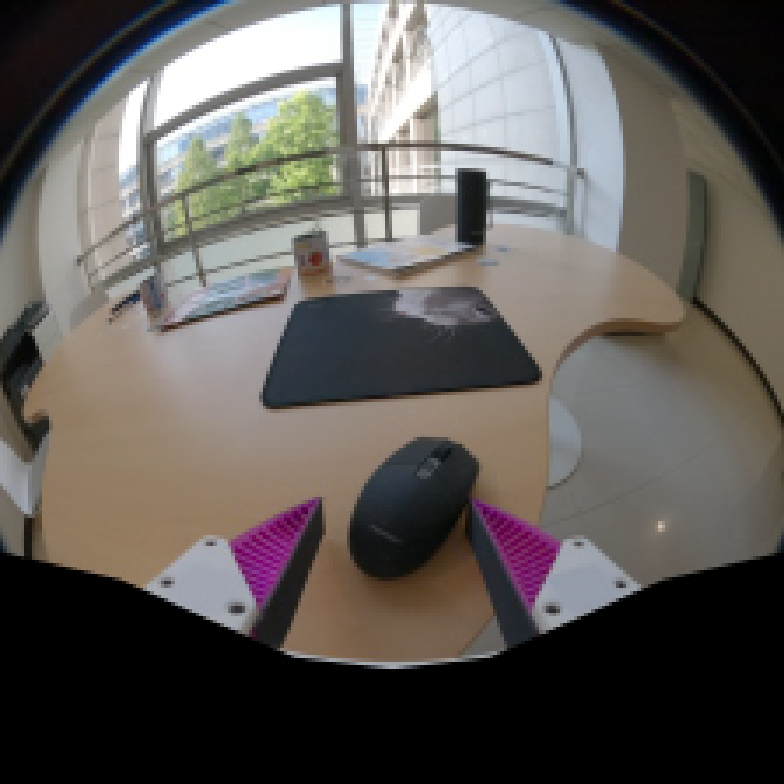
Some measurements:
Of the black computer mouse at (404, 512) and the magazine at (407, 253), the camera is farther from the magazine.
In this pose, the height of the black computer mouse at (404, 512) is 5 cm.
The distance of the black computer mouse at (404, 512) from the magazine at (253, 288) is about 55 cm.
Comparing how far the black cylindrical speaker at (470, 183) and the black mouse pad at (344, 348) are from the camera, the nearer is the black mouse pad.
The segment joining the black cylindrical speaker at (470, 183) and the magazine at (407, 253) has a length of 27 cm.
